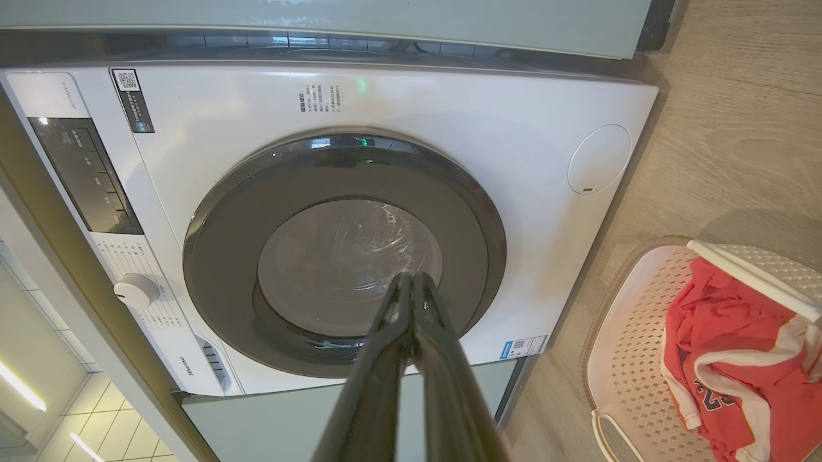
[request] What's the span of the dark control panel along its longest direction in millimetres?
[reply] The actual length of the dark control panel is close to 159 millimeters.
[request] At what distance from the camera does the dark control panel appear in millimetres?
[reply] The distance between the camera and the dark control panel comes out to 396 millimeters.
